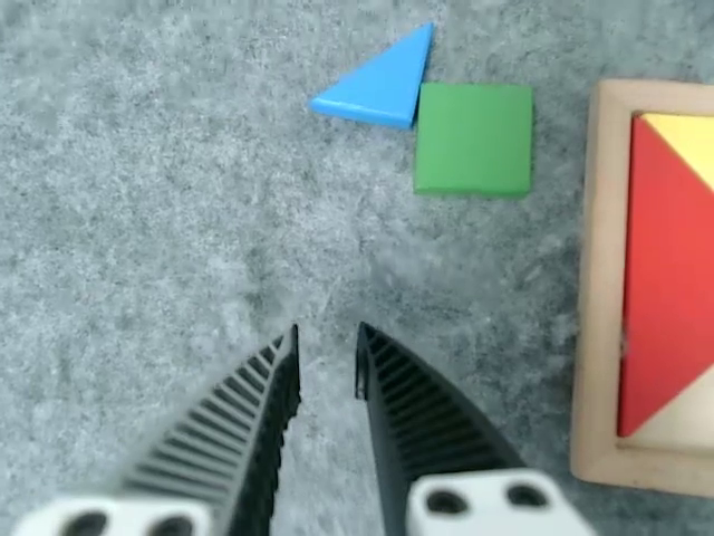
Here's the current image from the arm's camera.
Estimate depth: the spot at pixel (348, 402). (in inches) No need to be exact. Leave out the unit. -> 6
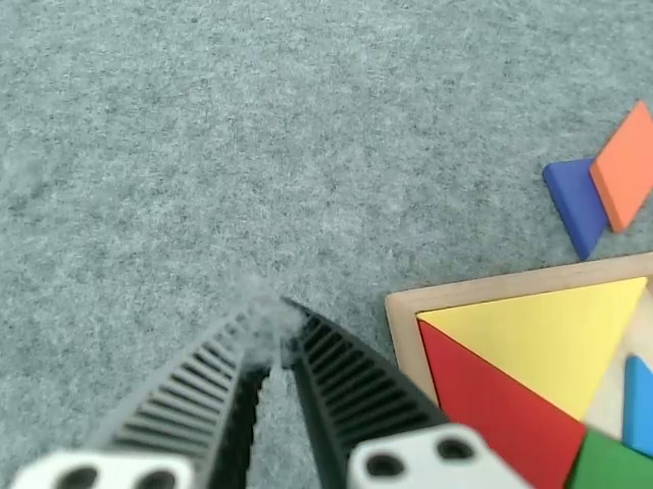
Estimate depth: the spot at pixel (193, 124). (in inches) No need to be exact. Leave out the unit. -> 8
